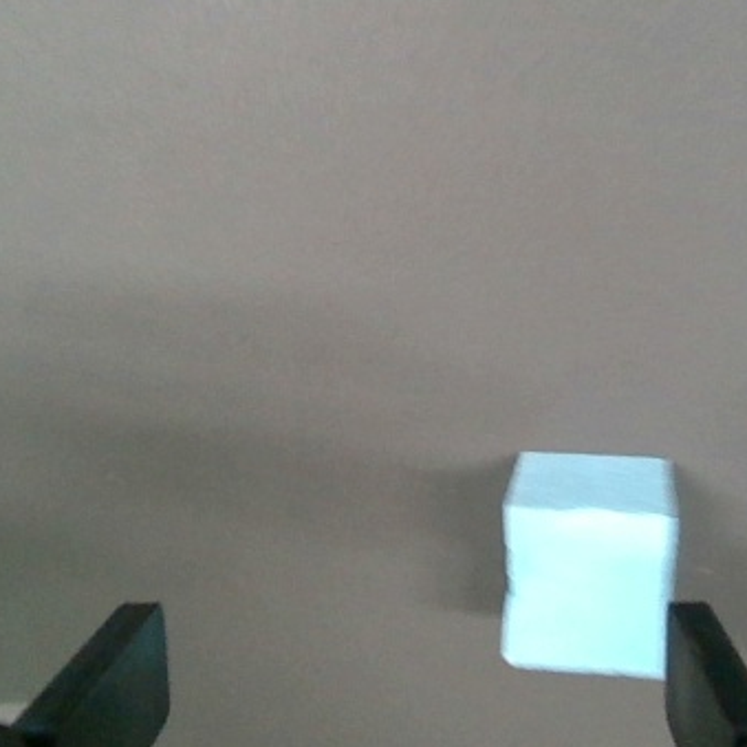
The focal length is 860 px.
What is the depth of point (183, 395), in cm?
37.4
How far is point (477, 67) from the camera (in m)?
0.325
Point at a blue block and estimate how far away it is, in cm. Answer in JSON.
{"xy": [589, 521], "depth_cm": 29.4}
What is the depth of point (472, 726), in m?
0.386
